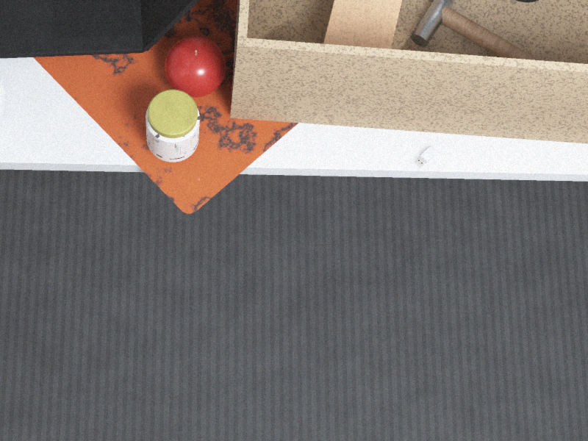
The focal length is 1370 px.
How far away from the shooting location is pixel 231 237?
2485 mm

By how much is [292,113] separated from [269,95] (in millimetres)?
64

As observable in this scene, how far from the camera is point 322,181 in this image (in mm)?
2535

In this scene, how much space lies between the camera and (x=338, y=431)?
238.4cm

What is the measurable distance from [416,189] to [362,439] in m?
0.481

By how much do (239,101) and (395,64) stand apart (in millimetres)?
235

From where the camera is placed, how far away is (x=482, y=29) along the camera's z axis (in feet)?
6.277

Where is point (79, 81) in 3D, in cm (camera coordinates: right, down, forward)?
(-29.3, -18.9, 186.6)

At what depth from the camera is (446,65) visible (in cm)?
168.7

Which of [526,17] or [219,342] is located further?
[219,342]

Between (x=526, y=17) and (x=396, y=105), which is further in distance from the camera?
(x=526, y=17)

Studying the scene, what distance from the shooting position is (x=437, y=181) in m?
2.555

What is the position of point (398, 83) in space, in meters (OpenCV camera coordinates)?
(0.132, -0.175, 1.741)

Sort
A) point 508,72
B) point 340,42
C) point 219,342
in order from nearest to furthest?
point 508,72 → point 340,42 → point 219,342

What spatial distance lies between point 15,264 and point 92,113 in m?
0.662

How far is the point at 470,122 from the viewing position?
1.846m

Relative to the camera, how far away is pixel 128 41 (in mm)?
1879

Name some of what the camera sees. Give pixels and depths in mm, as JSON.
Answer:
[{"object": "USB stick", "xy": [425, 156], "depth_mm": 1863}]
